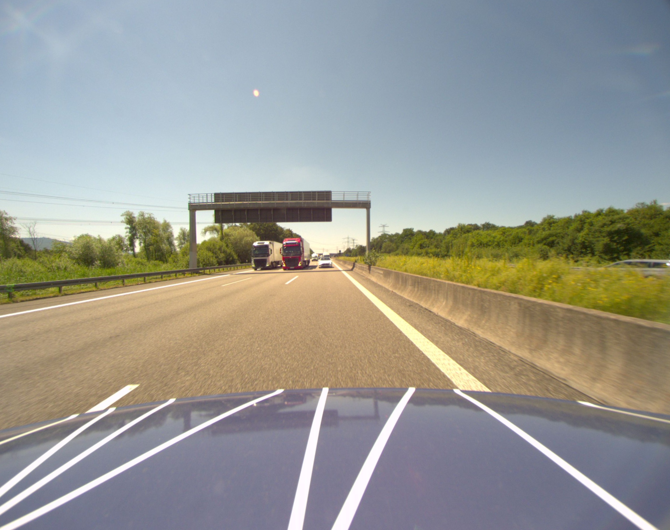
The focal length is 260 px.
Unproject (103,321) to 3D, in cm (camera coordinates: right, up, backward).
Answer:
(-665, -162, -709)

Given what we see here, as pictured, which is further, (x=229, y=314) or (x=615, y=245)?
(x=615, y=245)

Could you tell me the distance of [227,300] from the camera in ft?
33.2

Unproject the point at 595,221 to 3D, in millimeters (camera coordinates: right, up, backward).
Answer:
(56367, 9470, -57475)

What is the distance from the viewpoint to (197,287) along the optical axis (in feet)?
50.3

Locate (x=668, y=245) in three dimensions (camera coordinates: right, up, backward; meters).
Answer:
(40.33, 2.42, -32.51)

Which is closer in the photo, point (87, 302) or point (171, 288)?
point (87, 302)

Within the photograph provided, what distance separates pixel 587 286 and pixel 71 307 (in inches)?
632

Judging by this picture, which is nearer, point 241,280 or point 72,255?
point 241,280

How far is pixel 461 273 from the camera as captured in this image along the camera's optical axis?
8195 mm

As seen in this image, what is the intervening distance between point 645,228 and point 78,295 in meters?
86.2

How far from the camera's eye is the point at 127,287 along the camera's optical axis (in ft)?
52.7

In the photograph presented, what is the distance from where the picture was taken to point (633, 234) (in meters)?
52.1

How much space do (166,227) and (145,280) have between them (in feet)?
200

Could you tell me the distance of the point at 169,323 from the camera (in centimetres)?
673

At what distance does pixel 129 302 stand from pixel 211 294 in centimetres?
313

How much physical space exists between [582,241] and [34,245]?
104926 millimetres

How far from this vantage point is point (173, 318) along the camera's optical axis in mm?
7324

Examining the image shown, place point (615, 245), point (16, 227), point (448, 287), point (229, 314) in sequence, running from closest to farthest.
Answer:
point (448, 287)
point (229, 314)
point (16, 227)
point (615, 245)

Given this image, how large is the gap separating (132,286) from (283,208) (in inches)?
629

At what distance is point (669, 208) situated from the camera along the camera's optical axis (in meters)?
61.7

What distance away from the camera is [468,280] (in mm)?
6682

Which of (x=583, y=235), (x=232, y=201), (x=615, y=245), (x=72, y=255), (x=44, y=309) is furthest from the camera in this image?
(x=583, y=235)
